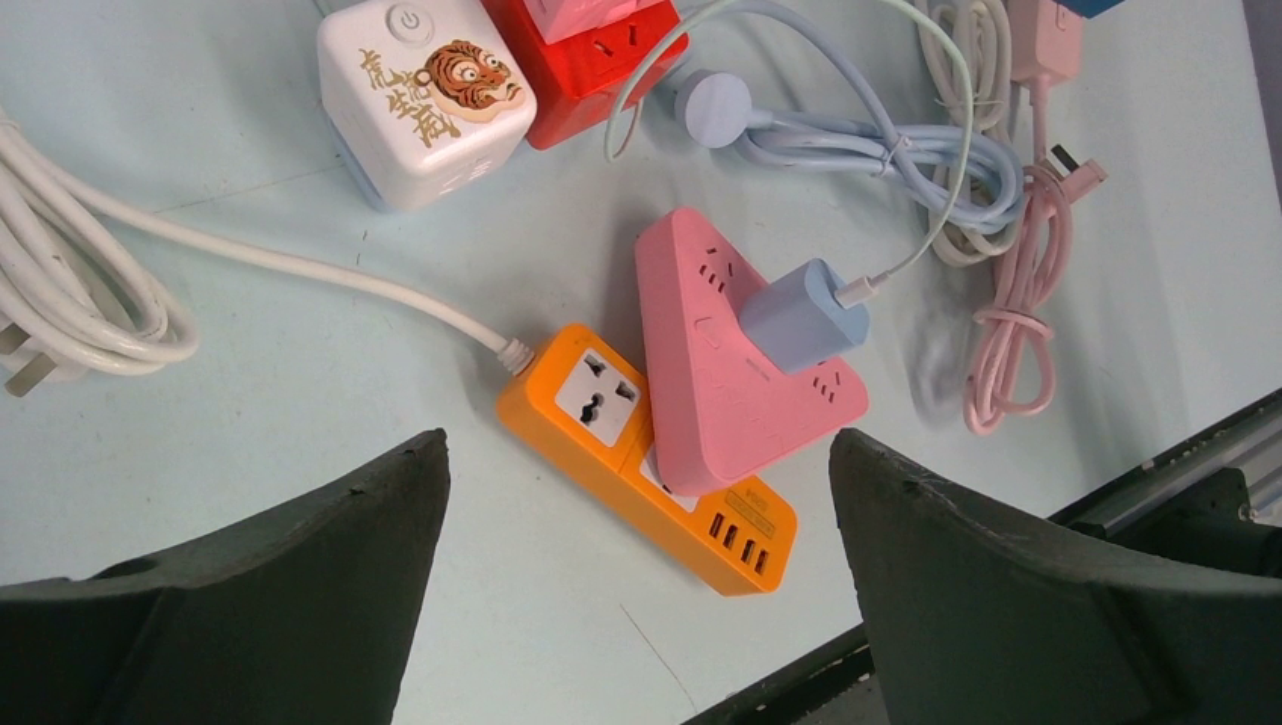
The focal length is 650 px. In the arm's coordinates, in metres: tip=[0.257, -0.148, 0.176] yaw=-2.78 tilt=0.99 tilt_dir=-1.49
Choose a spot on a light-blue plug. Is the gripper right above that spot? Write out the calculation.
Light-blue plug: at (794, 320)
Going straight down, the gripper lands at: (514, 426)
Error right in the image ≈ 0.117 m
Error up in the image ≈ 0.046 m
Image right, in the arm's axes = (cos(yaw), sin(yaw)) = (cos(-2.78), sin(-2.78)) = (-0.935, -0.354)
Image up, in the arm's axes = (-sin(yaw), cos(yaw)) = (0.354, -0.935)
Move = error right · image right + error up · image up = 0.117 · (-0.935, -0.354) + 0.046 · (0.354, -0.935) = (-0.093, -0.084) m
Goal = tip + move = (0.257, -0.148) + (-0.093, -0.084) = (0.164, -0.232) m
Length of the move = √((-0.093)² + (-0.084)²) = 0.125 m
Lined up (within 0.02 m)? 0.125 ≥ 0.02, so no
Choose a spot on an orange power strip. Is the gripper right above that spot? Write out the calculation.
Orange power strip: at (576, 401)
Going straight down, the gripper lands at: (514, 426)
Error right in the image ≈ 0.024 m
Error up in the image ≈ 0.011 m
Image right, in the arm's axes = (cos(yaw), sin(yaw)) = (cos(-2.78), sin(-2.78)) = (-0.935, -0.354)
Image up, in the arm's axes = (-sin(yaw), cos(yaw)) = (0.354, -0.935)
Move = error right · image right + error up · image up = 0.024 · (-0.935, -0.354) + 0.011 · (0.354, -0.935) = (-0.019, -0.019) m
Goal = tip + move = (0.257, -0.148) + (-0.019, -0.019) = (0.238, -0.167) m
Length of the move = √((-0.019)² + (-0.019)²) = 0.027 m
Lined up (within 0.02 m)? 0.027 ≥ 0.02, so no
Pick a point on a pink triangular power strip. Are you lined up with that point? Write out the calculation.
Pink triangular power strip: at (741, 414)
Going straight down, the gripper lands at: (514, 426)
Error right in the image ≈ 0.096 m
Error up in the image ≈ 0.004 m
Image right, in the arm's axes = (cos(yaw), sin(yaw)) = (cos(-2.78), sin(-2.78)) = (-0.935, -0.354)
Image up, in the arm's axes = (-sin(yaw), cos(yaw)) = (0.354, -0.935)
Move = error right · image right + error up · image up = 0.096 · (-0.935, -0.354) + 0.004 · (0.354, -0.935) = (-0.088, -0.038) m
Goal = tip + move = (0.257, -0.148) + (-0.088, -0.038) = (0.169, -0.186) m
Length of the move = √((-0.088)² + (-0.038)²) = 0.096 m
Lined up (within 0.02 m)? 0.096 ≥ 0.02, so no
